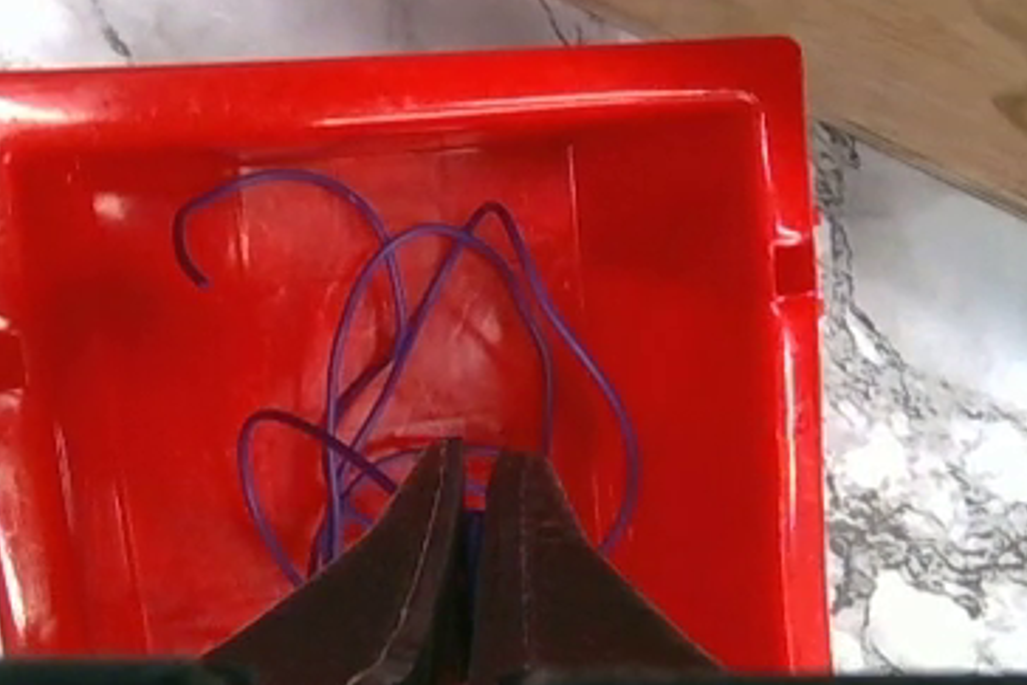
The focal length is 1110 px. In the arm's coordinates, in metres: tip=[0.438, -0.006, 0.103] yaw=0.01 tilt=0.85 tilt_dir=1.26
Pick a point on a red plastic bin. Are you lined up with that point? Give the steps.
Red plastic bin: at (647, 164)
Going straight down, the gripper lands at: (373, 403)
Error right in the image ≈ 0.041 m
Error up in the image ≈ 0.047 m
Image right, in the arm's axes = (cos(yaw), sin(yaw)) = (cos(0.01), sin(0.01)) = (1.000, 0.010)
Image up, in the arm's axes = (-sin(yaw), cos(yaw)) = (-0.010, 1.000)
Move = error right × image right + error up × image up = 0.041 × (1.000, 0.010) + 0.047 × (-0.010, 1.000) = (0.041, 0.047) m
Target = tip + move = (0.438, -0.006) + (0.041, 0.047) = (0.479, 0.041) m
Distance to move = √(0.041² + 0.047²) = 0.062 m
Lined up (within 0.02 m)? 0.062 ≥ 0.02, so no
